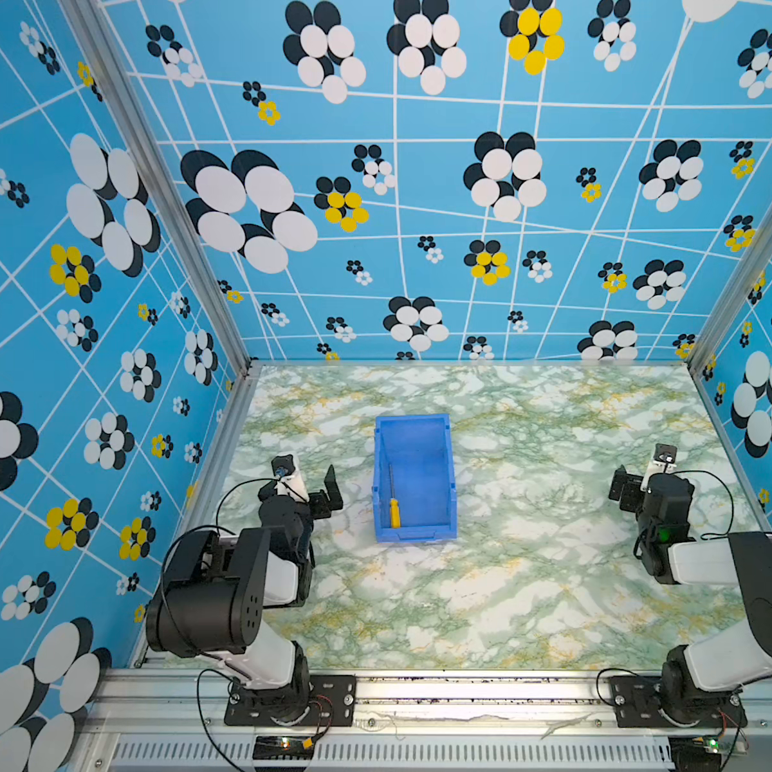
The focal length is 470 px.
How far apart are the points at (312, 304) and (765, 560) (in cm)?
99.7
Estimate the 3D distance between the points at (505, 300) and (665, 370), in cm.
45.9
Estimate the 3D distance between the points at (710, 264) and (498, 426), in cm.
58.5
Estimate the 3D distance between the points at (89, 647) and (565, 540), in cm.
82.8
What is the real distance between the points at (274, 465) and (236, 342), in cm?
53.6
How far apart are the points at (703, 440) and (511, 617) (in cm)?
60.1
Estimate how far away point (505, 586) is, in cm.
86.7
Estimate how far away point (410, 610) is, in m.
0.84
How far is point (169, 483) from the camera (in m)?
0.95
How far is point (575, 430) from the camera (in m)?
1.09
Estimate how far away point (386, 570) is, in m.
0.89
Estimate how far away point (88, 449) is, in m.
0.74
